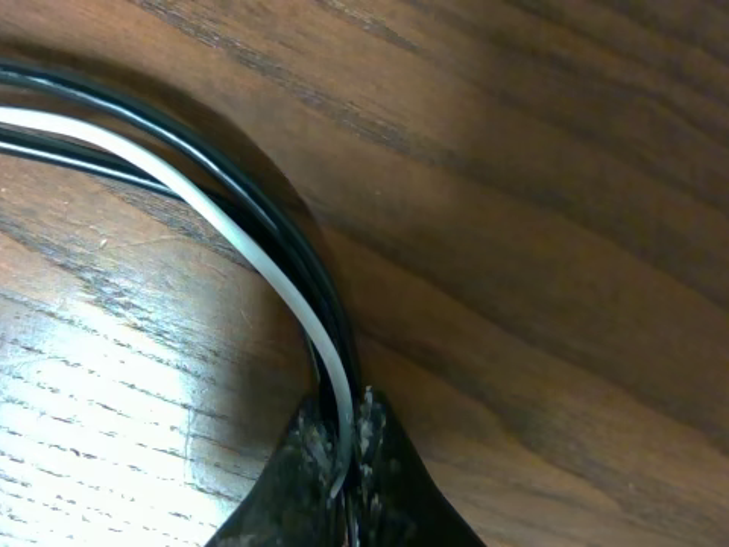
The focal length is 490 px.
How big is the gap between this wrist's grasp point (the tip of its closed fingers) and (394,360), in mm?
21

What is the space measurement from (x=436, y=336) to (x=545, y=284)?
0.93 inches

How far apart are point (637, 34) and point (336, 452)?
3.83 inches

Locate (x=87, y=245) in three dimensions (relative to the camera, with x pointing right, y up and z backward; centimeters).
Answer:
(-5.2, 0.5, -8.8)

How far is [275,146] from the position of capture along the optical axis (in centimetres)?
8.9

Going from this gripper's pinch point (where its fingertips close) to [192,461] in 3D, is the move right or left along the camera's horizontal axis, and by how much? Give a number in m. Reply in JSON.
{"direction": "left", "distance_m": 0.028}

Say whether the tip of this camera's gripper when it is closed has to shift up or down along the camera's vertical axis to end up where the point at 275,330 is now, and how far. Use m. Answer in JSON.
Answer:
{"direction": "up", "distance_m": 0.023}

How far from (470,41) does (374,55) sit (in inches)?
0.70

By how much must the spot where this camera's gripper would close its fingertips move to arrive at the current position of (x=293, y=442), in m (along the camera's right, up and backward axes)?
(-0.005, 0.007, 0.016)

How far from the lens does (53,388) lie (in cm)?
9.1

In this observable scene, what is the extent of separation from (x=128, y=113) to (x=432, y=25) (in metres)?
0.06

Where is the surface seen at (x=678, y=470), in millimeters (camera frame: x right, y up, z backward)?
(66, -42, -108)

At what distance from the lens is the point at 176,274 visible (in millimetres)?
91

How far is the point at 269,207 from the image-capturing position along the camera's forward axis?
8.9 centimetres

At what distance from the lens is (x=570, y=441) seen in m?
0.10

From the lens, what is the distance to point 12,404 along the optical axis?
0.09 metres

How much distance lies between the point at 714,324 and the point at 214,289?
0.10 meters

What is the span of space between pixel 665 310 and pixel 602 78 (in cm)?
4.8

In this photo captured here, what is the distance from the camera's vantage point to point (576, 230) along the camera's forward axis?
0.10m

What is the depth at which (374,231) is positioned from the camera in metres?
0.09

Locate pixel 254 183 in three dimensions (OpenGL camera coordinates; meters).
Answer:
(-0.020, 0.017, -0.089)

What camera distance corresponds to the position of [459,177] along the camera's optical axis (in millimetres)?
94
